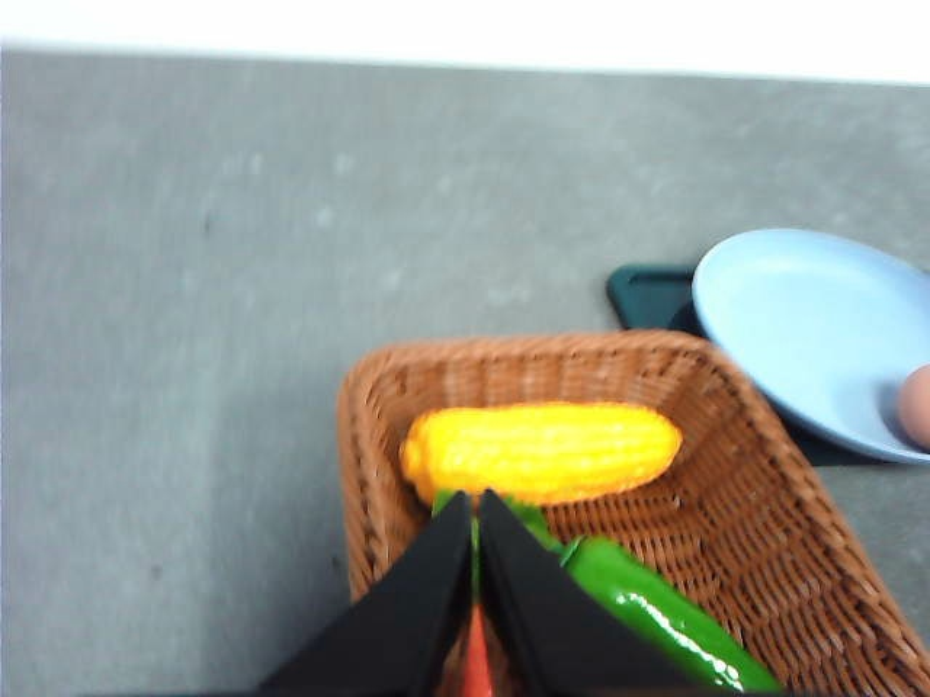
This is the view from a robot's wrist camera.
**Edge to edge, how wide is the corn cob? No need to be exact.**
4 cm

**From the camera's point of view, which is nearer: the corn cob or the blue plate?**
The corn cob

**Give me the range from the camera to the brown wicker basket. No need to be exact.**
30 cm

